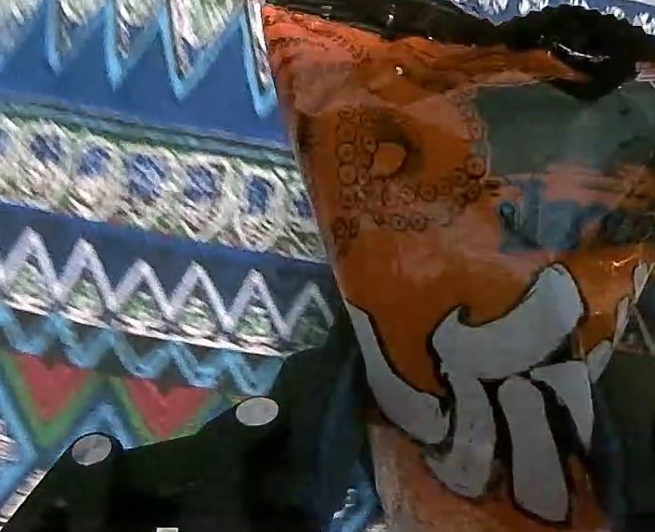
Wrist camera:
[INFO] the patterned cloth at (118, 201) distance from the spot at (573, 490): 5.5 in.
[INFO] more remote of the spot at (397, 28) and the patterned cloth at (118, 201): The patterned cloth at (118, 201).
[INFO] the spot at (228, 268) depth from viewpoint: 6.6 in.
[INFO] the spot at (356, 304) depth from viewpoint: 3.8 in.
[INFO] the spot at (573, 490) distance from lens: 3.5 in.
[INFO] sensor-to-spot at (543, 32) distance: 3.5 in.
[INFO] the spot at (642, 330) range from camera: 7.0 in.
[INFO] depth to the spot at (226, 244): 6.6 in.
